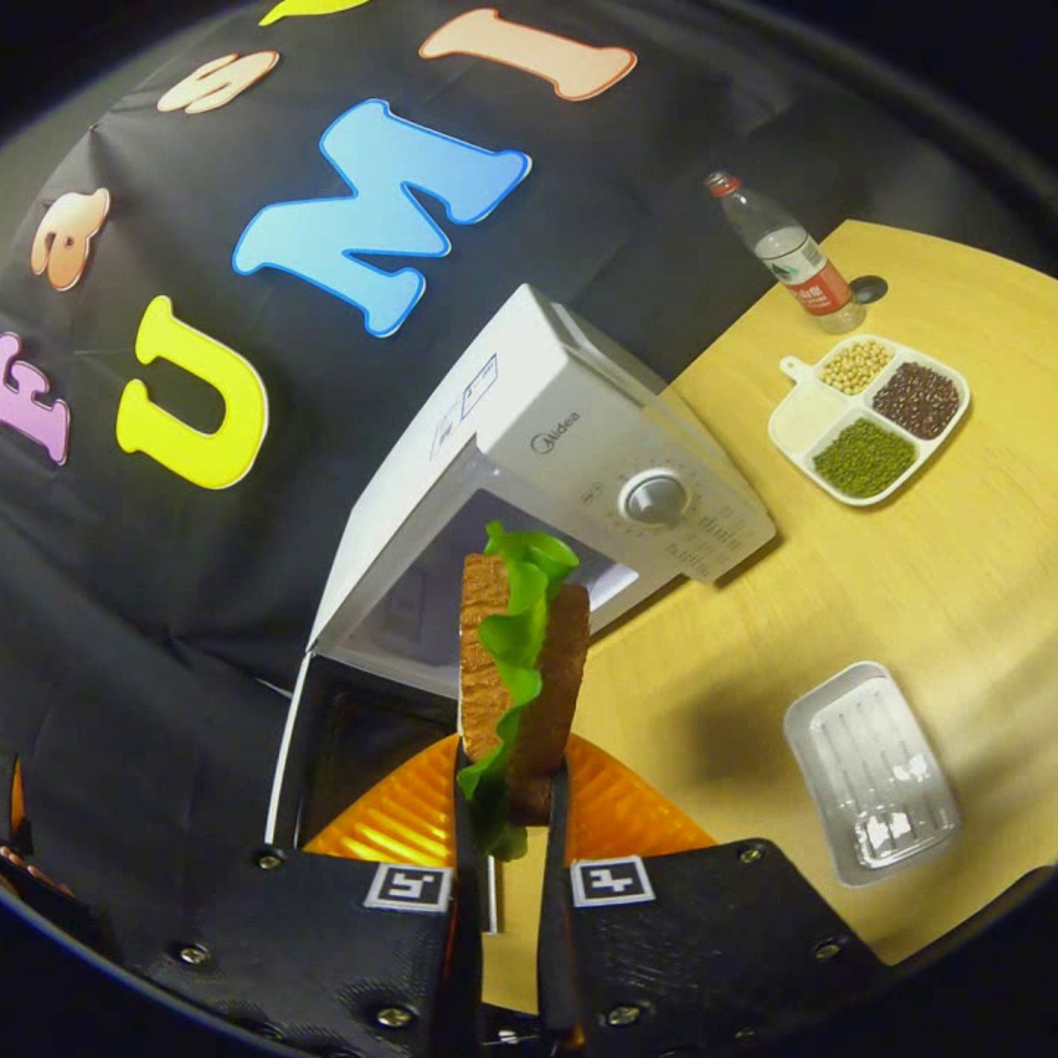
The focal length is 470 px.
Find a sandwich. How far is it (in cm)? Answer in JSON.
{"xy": [515, 678], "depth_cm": 11.1}
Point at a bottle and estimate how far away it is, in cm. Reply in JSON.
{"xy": [775, 237], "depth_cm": 28.8}
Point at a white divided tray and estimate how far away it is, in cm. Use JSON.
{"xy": [822, 409], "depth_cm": 33.6}
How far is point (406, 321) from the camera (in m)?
0.540
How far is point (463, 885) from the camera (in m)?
0.061
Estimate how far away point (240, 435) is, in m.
0.610
